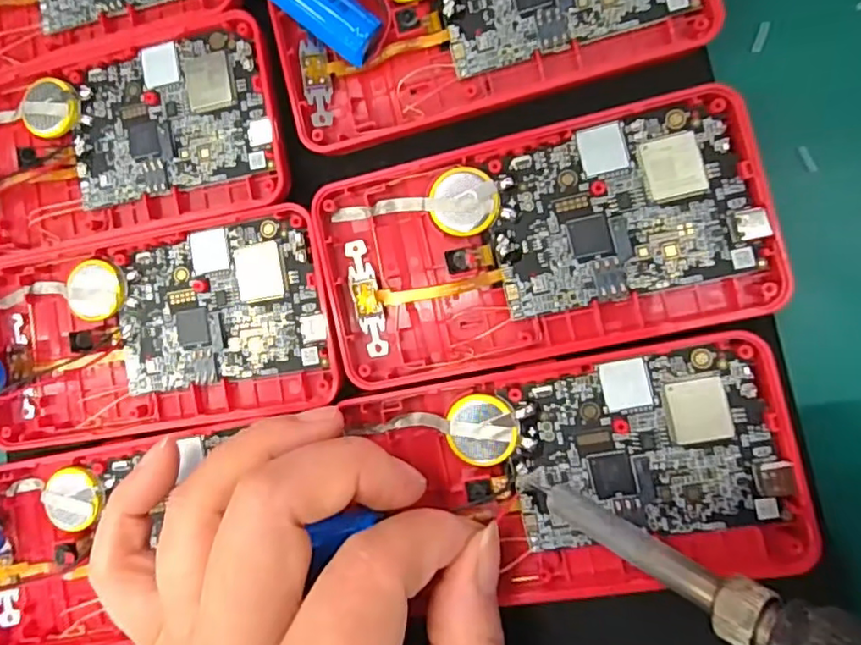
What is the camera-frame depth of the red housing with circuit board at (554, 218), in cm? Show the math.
Opposite edges: (327, 294), (769, 194)
Real span across the view ≈ 12.7 cm
Span in pixels = sqrt((769 - 327)^2 + (294 - 194)^2) = 453 px
Focal length ≈ 590 px
Depth = focal length * real span / span in pixels = 590 * 12.7 / 453 = 16.5 cm
